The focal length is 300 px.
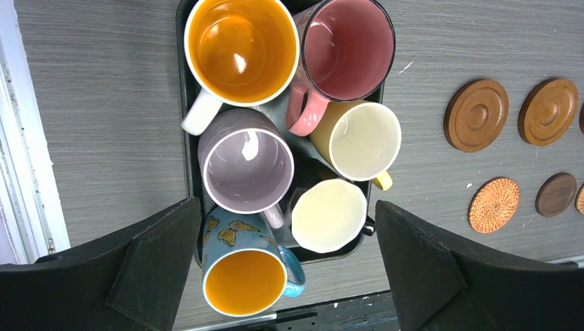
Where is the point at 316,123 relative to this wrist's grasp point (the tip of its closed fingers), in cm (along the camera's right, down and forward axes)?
(2.5, -5.8, 12.3)

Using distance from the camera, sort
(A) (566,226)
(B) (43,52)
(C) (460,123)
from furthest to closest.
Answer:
(A) (566,226), (C) (460,123), (B) (43,52)

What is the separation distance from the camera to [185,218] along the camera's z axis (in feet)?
0.419

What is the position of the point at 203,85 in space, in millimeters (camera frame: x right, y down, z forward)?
(-68, -62, 227)

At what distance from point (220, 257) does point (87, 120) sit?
0.682 ft

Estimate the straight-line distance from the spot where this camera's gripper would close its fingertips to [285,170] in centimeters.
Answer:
17.2

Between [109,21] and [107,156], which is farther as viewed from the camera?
[107,156]

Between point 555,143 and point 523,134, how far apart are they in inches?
3.71

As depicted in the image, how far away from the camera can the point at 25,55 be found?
0.946 ft

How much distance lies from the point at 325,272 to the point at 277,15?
38.1 cm

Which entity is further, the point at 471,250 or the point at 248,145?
the point at 248,145

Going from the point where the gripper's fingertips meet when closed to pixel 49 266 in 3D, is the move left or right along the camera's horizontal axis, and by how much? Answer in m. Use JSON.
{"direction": "left", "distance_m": 0.048}

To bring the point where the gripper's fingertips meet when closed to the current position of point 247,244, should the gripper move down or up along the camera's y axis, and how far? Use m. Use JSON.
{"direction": "down", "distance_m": 0.059}

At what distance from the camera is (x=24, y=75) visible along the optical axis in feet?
0.966

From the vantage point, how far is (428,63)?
405 millimetres

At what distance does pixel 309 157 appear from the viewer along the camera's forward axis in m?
0.401

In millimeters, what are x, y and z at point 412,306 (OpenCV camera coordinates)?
(42, 49, 104)

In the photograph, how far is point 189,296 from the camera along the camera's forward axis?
1.386 ft

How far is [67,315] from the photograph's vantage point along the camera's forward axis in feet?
0.203

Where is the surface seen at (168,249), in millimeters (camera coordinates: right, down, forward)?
(-46, 31, 110)

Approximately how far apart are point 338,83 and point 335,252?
25.1cm

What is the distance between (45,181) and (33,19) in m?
0.167

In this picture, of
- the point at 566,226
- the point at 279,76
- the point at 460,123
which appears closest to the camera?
the point at 279,76

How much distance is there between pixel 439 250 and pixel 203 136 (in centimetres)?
28.4

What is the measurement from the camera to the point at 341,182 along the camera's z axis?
298 mm

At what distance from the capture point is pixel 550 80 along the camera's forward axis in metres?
0.467
